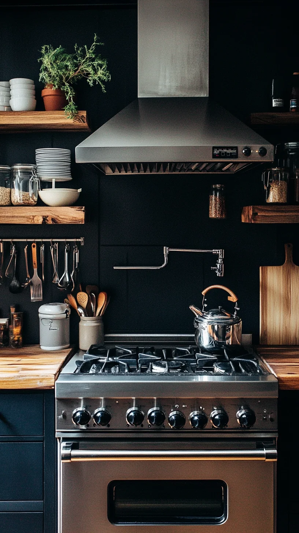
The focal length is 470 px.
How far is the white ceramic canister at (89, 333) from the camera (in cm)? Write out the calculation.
Opposite edges: (86, 316), (86, 350)
Actual size across the line of sight: about 17.1 cm
Apparent size = 350 - 316 = 34 px
Distance from the camera = focal length * actual size / apparent size = 470 * 17.1 / 34 = 236.4 cm
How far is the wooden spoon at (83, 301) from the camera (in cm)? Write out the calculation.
Opposite edges: (83, 292), (83, 308)
Actual size across the line of sight: about 8.6 cm
Apparent size = 308 - 292 = 16 px
Distance from the camera = focal length * actual size / apparent size = 470 * 8.6 / 16 = 252.6 cm
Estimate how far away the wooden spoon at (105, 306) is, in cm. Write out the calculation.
Opposite edges: (110, 296), (100, 315)
Actual size across the line of sight: about 11.1 cm
Apparent size = sqrt((110 - 100)^2 + (315 - 296)^2) = 21 px
Distance from the camera = focal length * actual size / apparent size = 470 * 11.1 / 21 = 248.4 cm
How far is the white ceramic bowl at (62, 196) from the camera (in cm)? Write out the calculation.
Opposite edges: (38, 194), (79, 194)
Actual size across the line of sight: about 20.3 cm
Apparent size = 79 - 38 = 41 px
Distance from the camera = focal length * actual size / apparent size = 470 * 20.3 / 41 = 232.7 cm
